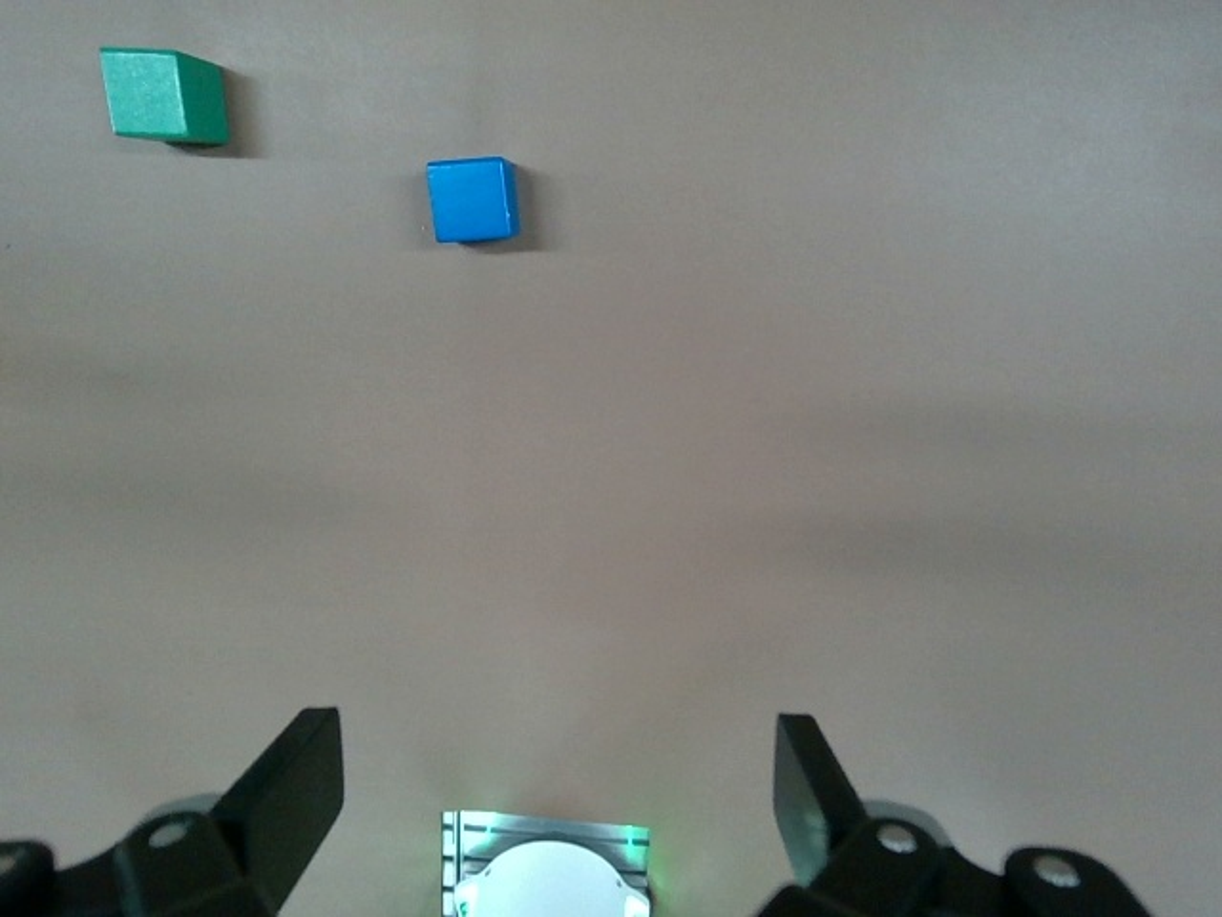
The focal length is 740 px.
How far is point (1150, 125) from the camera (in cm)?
48.8
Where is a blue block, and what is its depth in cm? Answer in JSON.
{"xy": [472, 191], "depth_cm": 47.1}
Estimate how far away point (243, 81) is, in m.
0.494
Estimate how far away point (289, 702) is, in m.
0.653
